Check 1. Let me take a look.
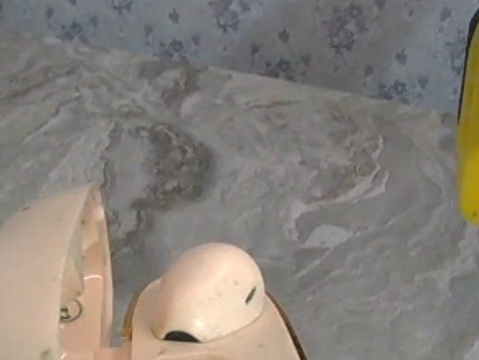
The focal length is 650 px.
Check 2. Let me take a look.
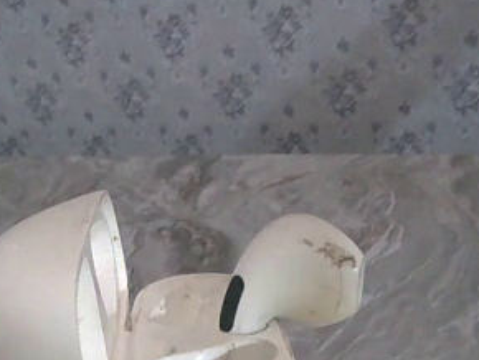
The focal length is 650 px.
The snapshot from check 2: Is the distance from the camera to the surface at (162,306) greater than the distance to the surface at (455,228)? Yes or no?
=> no
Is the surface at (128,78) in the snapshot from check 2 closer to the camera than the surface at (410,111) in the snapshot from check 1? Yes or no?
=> no
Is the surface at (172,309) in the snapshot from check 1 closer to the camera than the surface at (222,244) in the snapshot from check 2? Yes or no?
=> yes
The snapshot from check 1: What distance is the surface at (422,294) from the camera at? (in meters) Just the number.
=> 0.355
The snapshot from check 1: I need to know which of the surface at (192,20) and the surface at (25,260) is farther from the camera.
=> surface at (192,20)
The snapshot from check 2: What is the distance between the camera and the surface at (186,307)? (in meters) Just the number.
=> 0.075
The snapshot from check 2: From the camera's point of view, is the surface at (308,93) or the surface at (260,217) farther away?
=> surface at (308,93)
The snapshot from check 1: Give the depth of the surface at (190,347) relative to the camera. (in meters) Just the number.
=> 0.070
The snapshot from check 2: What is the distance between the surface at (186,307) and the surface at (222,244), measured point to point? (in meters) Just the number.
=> 0.402
